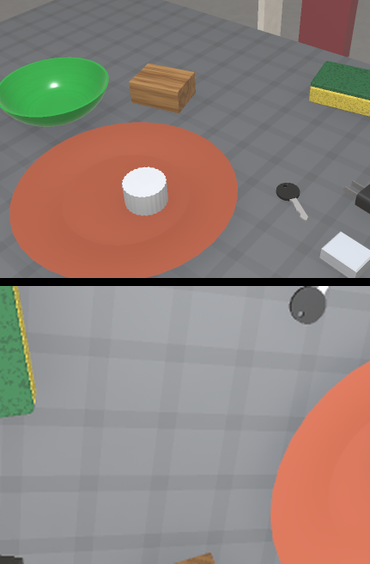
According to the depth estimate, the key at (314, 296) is 34 cm from the camera.
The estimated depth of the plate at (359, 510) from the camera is 41 cm.
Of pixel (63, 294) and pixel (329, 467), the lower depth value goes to pixel (63, 294).
